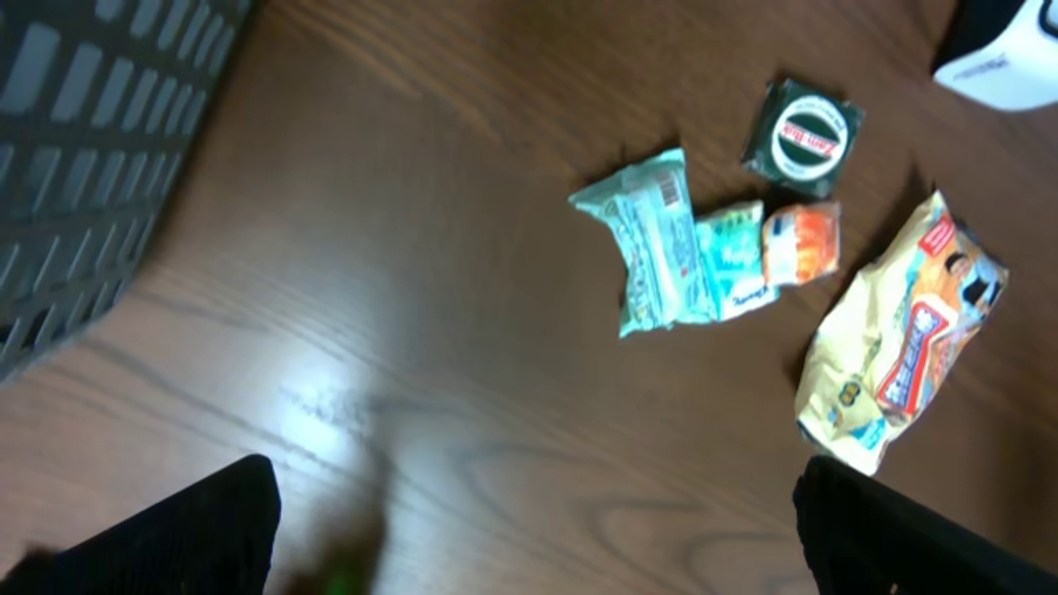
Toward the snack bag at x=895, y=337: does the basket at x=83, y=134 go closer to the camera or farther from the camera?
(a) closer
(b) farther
(b)
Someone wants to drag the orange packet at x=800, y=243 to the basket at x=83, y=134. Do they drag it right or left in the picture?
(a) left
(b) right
(a)
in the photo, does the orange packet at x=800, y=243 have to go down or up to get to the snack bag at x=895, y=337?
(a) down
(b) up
(a)
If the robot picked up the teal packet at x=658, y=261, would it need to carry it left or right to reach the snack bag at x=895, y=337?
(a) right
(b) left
(a)
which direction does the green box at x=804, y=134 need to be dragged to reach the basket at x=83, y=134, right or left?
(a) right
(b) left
(b)
